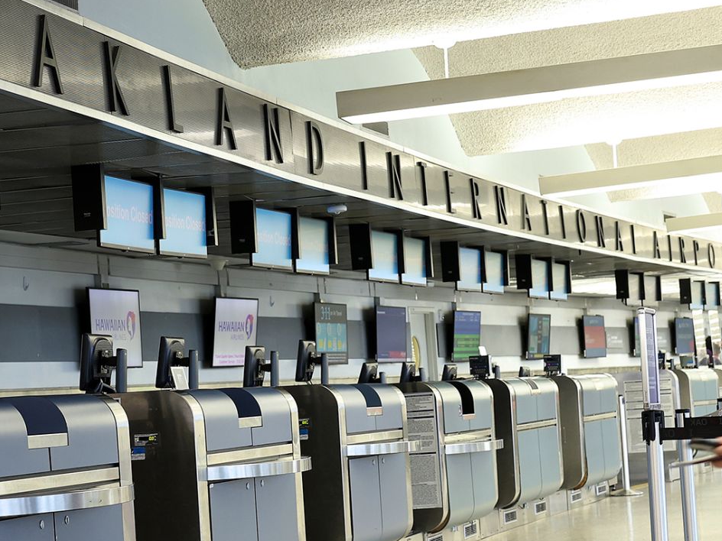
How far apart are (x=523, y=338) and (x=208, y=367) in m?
6.25

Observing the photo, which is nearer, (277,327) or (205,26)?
(205,26)

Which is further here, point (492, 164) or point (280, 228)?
point (492, 164)

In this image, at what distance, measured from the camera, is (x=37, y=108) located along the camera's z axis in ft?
15.5

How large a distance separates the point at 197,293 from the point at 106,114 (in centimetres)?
361

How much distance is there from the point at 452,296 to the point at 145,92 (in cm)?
730

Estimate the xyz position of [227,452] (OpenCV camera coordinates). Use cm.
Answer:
(-72, 98, 640)

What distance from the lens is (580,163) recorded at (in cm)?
1327

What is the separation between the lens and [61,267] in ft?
24.0

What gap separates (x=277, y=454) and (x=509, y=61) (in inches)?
174

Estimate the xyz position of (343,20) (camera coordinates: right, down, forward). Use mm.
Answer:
(-101, -1423, 6722)

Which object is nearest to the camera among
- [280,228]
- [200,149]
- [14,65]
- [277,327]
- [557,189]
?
[14,65]

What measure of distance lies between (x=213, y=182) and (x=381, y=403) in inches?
88.0

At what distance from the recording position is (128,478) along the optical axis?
5378mm

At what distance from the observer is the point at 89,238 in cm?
708

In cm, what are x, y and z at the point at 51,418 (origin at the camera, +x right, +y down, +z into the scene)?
(-129, 62, 500)

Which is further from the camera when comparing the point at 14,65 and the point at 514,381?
the point at 514,381

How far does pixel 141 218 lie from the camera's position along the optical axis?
6.30 m

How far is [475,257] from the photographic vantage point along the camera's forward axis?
440 inches

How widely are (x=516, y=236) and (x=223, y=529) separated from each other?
4.98 meters

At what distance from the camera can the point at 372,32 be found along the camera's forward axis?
6.90 meters

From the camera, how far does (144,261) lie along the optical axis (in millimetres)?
7935

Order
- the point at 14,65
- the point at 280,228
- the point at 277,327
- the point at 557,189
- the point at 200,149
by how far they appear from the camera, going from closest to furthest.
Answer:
the point at 14,65 → the point at 200,149 → the point at 280,228 → the point at 277,327 → the point at 557,189
